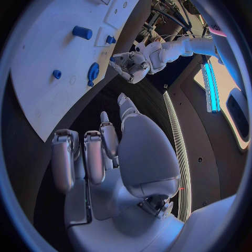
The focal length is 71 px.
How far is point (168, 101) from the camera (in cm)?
246.4
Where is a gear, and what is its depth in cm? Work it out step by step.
Pixel: (93, 71)
Edge pixels: (87, 85), (97, 63)
Span in the image = √((97 - 87)² + (85 - 63)²) = 24 px
Real span ≈ 7.8 cm
Depth = focal length × real span / span in the image = 71 × 7.8 / 24 = 23.1 cm
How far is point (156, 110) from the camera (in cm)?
163.0
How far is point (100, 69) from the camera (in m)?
0.274
